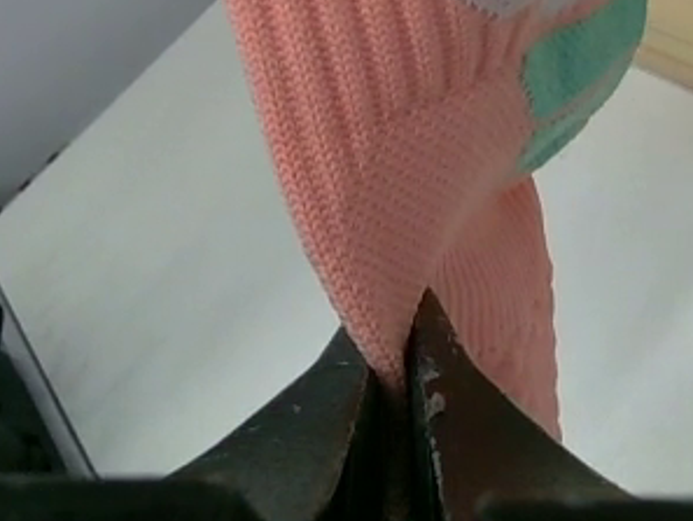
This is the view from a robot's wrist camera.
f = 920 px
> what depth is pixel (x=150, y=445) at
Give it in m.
0.475 meters
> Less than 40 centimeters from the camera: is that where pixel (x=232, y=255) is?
no
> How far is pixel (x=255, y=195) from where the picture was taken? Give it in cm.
53.5 centimeters
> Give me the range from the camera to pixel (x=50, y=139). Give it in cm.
74.7 centimeters
